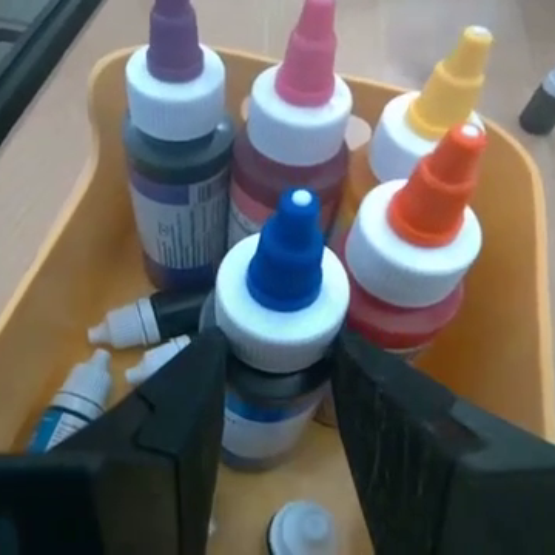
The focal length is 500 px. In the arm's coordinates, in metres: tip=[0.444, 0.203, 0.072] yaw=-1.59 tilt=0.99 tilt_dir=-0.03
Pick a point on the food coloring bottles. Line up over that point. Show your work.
Food coloring bottles: pixel (313, 170)
Spot straight below the gripper: (286, 362)
Error right in the image ≈ 0.009 m
Error up in the image ≈ 0.052 m
Image right, in the arm's axes = (cos(yaw), sin(yaw)) = (cos(-1.59), sin(-1.59)) = (-0.019, -1.000)
Image up, in the arm's axes = (-sin(yaw), cos(yaw)) = (1.000, -0.019)
Move = error right * image right + error up * image up = 0.009 * (-0.019, -1.000) + 0.052 * (1.000, -0.019) = (0.052, -0.010) m
Goal = tip + move = (0.444, 0.203) + (0.052, -0.010) = (0.496, 0.193) m
Length of the move = sqrt(0.052^2 + (-0.010)^2) = 0.053 m
Lined up before the move (within 0.02 m)? 0.053 >= 0.02, so no
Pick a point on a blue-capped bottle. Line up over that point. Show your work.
Blue-capped bottle: pixel (275, 316)
Spot straight below the gripper: (286, 362)
Error right in the image ≈ -0.004 m
Error up in the image ≈ 0.001 m
Image right, in the arm's axes = (cos(yaw), sin(yaw)) = (cos(-1.59), sin(-1.59)) = (-0.019, -1.000)
Image up, in the arm's axes = (-sin(yaw), cos(yaw)) = (1.000, -0.019)
Move = error right * image right + error up * image up = -0.004 * (-0.019, -1.000) + 0.001 * (1.000, -0.019) = (0.001, 0.004) m
Goal = tip + move = (0.444, 0.203) + (0.001, 0.004) = (0.445, 0.207) m
Length of the move = sqrt(0.001^2 + 0.004^2) = 0.004 m
Lined up before the move (within 0.02 m)? 0.004 < 0.02, so yes
